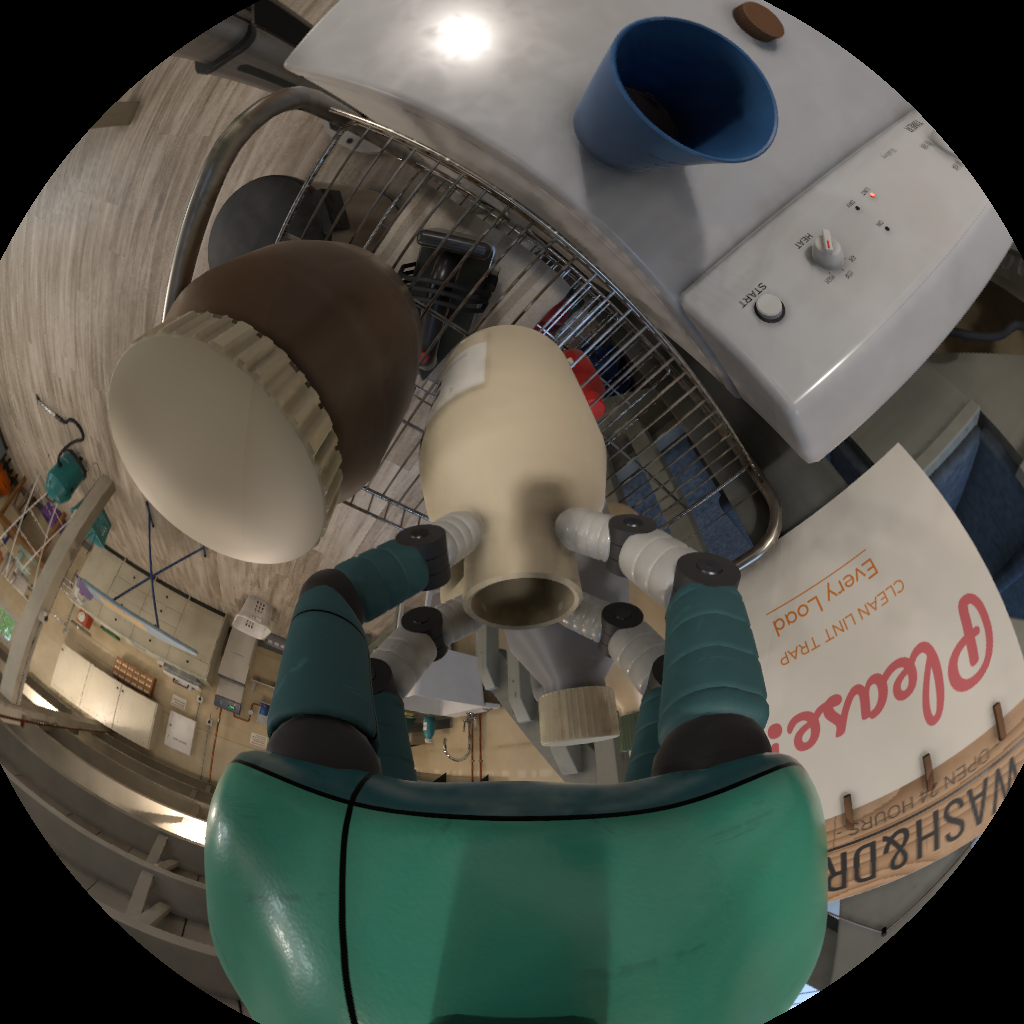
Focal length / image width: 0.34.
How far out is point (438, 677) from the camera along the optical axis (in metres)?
1.832

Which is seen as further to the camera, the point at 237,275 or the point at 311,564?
the point at 311,564

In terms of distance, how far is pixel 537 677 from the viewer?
0.736 ft

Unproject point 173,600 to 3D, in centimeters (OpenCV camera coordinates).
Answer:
(-396.4, 103.6, 252.9)

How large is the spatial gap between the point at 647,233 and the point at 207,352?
14.25 inches

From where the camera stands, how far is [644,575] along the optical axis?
89 mm

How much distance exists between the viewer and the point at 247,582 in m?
2.446

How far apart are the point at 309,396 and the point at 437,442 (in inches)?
2.30

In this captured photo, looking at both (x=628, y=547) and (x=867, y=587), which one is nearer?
(x=628, y=547)

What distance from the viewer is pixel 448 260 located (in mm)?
322

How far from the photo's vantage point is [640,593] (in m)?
0.324

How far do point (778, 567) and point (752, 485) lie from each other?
132mm

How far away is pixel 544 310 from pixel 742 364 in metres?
0.333

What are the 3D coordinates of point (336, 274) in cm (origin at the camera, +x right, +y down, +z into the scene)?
(-8.9, -12.1, 12.9)

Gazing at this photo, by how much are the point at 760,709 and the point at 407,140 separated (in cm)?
29.9

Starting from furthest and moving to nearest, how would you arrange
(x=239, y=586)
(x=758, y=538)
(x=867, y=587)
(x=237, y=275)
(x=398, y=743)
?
(x=239, y=586) > (x=758, y=538) > (x=867, y=587) > (x=237, y=275) > (x=398, y=743)

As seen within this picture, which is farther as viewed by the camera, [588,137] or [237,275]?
[588,137]

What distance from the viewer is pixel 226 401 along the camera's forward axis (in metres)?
0.095

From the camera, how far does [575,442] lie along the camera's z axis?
0.133 metres

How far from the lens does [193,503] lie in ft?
0.432

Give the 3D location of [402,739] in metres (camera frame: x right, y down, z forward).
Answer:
(-0.029, 0.061, 0.075)

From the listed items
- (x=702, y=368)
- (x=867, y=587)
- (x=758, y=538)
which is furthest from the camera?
(x=702, y=368)

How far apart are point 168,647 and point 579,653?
458.6 centimetres
